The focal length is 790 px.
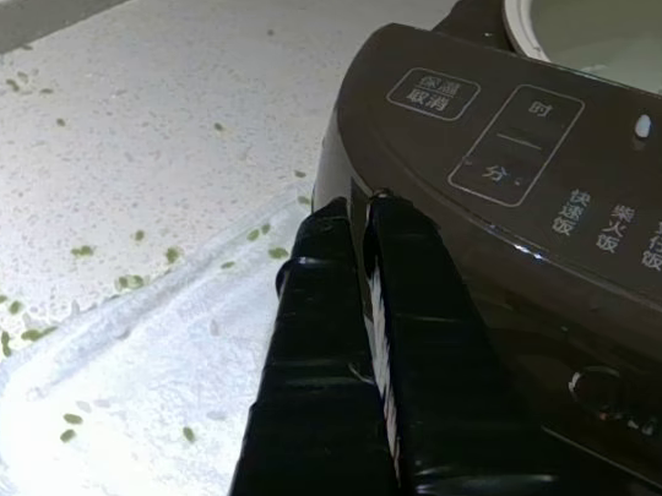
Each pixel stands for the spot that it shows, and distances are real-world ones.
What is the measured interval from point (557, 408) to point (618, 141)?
2.78 inches

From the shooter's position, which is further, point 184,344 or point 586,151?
point 184,344

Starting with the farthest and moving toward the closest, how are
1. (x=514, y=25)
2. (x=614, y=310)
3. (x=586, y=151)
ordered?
1. (x=514, y=25)
2. (x=586, y=151)
3. (x=614, y=310)

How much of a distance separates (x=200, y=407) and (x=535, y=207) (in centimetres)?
21.8

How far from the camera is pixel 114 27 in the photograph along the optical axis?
0.632 meters

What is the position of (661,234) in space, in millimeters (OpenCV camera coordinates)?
(76, -3, 182)

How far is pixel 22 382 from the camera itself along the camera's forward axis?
0.365m

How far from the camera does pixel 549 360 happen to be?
7.05 inches

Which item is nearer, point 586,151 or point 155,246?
point 586,151

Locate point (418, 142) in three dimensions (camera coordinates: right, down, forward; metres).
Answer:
(0.023, -0.027, 0.206)

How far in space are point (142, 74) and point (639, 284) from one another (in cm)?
47.8

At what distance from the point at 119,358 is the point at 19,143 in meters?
0.208

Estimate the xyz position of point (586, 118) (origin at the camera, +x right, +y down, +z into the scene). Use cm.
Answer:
(6.7, -3.4, 21.0)

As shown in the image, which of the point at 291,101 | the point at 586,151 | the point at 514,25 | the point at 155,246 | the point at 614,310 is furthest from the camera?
the point at 291,101

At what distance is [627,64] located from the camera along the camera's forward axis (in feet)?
1.358

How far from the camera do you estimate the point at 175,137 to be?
1.729 feet

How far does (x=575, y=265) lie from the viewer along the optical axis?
17.7cm

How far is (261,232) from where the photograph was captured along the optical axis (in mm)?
447

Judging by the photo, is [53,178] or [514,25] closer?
[514,25]

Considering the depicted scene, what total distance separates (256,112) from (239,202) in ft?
0.328

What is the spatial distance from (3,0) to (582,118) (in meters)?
0.500

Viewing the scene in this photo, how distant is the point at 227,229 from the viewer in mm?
445

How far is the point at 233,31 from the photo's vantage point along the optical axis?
637 millimetres
